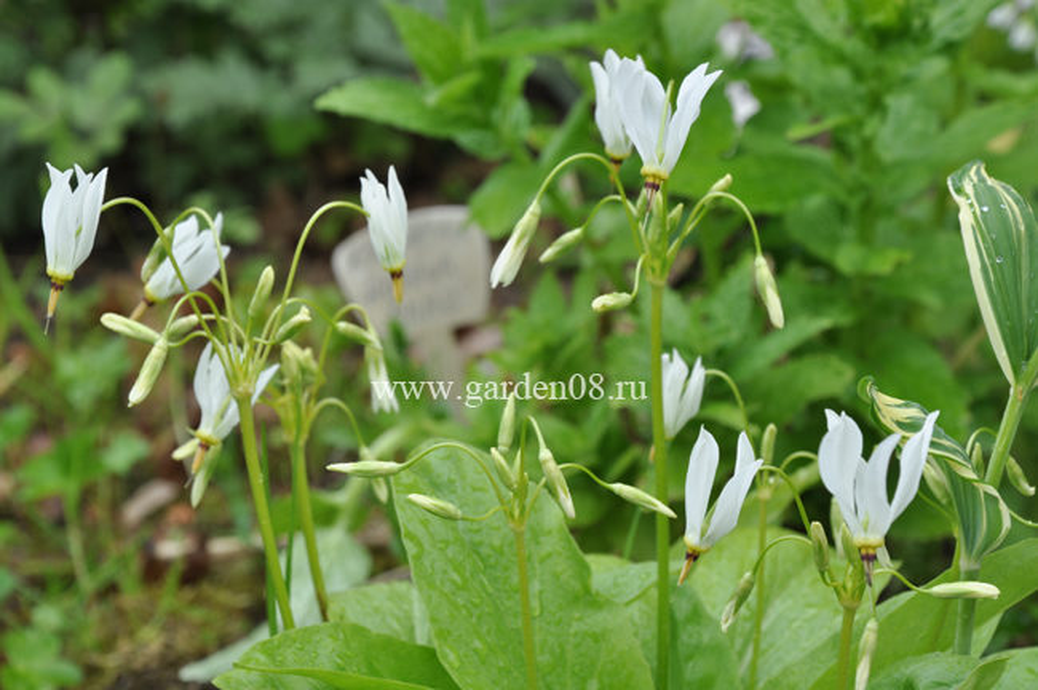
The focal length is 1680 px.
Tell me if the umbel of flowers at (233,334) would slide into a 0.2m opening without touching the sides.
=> Yes
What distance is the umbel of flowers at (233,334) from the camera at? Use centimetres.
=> 50cm
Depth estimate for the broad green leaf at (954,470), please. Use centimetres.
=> 47cm
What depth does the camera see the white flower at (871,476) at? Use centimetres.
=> 43cm
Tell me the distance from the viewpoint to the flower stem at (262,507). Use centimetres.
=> 50cm
